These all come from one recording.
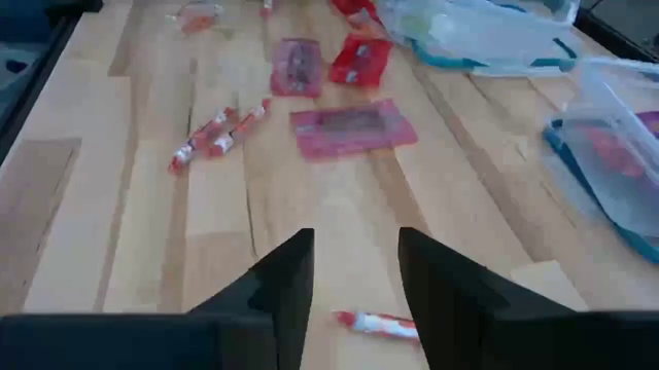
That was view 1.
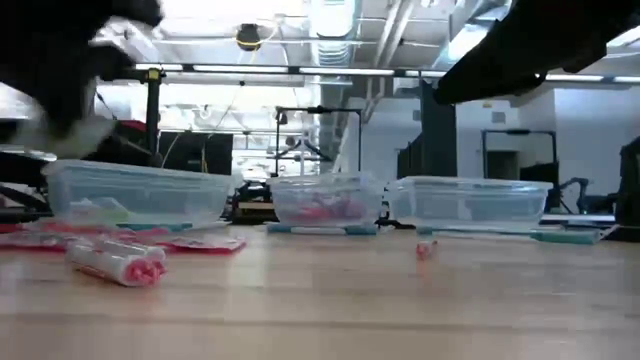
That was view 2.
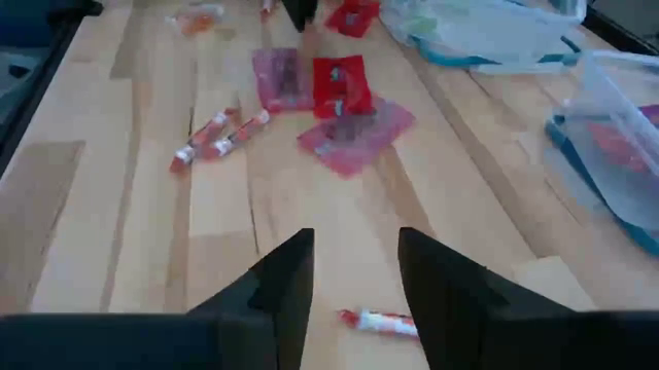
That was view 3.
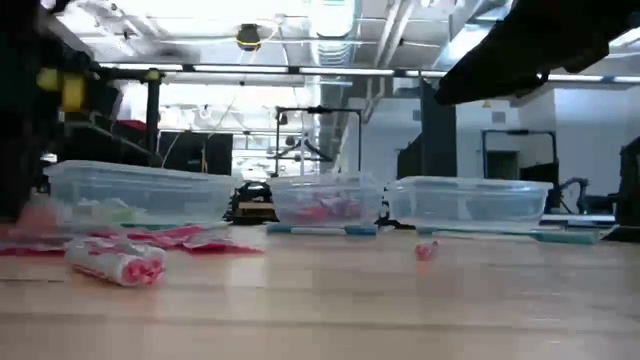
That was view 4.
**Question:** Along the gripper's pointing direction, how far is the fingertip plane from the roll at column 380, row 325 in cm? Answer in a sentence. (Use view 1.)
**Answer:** The roll at column 380, row 325 lies ahead of the gripper tips, along the gripper axis, by 6.2 centimeters.

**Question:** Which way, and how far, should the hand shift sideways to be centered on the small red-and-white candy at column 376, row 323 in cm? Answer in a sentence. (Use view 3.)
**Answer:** To line the gripper up with the small red-and-white candy at column 376, row 323, it needs to move 1.8 centimeters right.

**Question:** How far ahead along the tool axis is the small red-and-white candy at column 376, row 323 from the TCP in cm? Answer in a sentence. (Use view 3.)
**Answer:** Moving straight along its axis, the tool tip reaches the level of the small red-and-white candy at column 376, row 323 after 6.3 centimeters.

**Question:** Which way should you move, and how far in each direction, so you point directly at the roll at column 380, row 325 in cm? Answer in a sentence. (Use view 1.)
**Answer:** In the wrist camera view, aligning the jaws with the roll at column 380, row 325 takes a move of 2.0 centimeters right and 9.4 centimeters down.

